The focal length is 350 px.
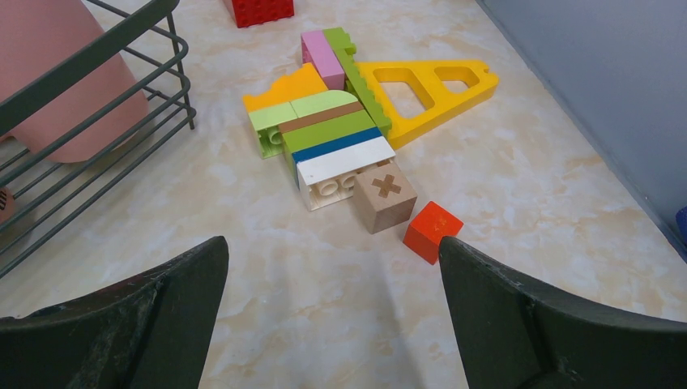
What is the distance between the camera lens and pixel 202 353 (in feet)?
0.392

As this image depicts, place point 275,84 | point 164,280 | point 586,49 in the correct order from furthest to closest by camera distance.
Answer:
1. point 586,49
2. point 275,84
3. point 164,280

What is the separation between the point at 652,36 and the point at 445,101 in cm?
17.6

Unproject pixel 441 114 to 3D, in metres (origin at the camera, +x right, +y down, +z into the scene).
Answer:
(0.078, -0.066, 0.282)

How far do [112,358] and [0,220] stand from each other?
20.6cm

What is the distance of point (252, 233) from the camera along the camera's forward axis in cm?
23.4

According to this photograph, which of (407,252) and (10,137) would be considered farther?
(10,137)

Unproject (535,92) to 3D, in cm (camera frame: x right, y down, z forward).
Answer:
(17.8, -9.7, 32.3)

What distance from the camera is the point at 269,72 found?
32.7 centimetres

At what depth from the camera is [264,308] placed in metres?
0.206

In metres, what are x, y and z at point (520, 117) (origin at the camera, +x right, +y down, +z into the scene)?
(0.154, -0.069, 0.304)

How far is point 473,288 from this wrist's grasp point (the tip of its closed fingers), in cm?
5.9

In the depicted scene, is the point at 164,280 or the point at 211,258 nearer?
the point at 164,280

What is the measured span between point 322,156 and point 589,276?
7.44 inches

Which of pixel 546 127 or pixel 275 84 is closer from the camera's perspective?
pixel 275 84

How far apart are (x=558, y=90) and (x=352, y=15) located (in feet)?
0.786

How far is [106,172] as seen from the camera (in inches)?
9.93

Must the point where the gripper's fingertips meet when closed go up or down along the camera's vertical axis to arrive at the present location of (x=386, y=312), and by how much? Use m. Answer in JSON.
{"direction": "down", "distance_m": 0.048}

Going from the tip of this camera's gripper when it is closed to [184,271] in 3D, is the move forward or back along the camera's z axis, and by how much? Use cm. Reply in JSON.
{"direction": "back", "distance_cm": 4.4}

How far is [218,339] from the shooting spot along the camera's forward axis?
0.196m

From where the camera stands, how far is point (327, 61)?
0.286 m

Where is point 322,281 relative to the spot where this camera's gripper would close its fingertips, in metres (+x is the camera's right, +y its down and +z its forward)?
(-0.009, 0.032, 0.067)

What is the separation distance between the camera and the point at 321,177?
8.65 inches

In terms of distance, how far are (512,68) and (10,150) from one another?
43.9cm

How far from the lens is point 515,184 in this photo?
10.37 inches

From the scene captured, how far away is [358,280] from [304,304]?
0.118ft

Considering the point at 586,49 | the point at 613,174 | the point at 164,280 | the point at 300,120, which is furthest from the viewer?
the point at 586,49
